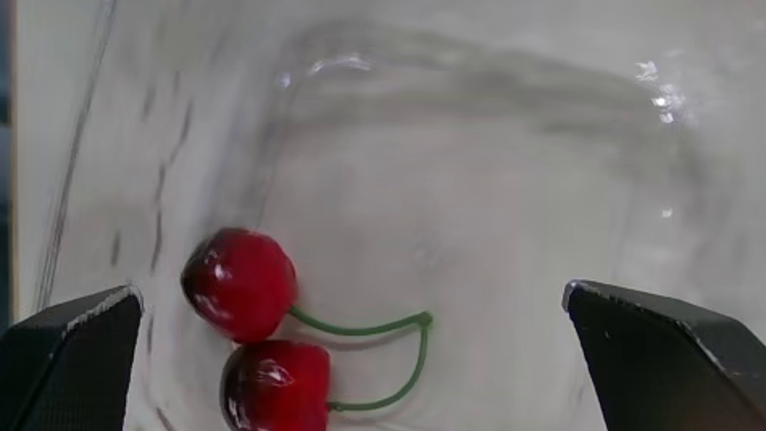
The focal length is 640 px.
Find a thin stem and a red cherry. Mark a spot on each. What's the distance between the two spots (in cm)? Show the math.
Thin stem: pixel (424, 325), depth ≈ 18.3 cm
Red cherry: pixel (274, 380), depth ≈ 16.5 cm
Offset across the image ≈ 4.4 cm
Depth offset = 18.3 - 16.5 = 1.8 cm
Distance = √(offset across the image² + depth offset²) = √(4.4² + 1.8²) = 4.8 cm
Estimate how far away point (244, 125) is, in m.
0.19
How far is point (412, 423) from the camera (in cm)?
18.3
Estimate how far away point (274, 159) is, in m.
0.19
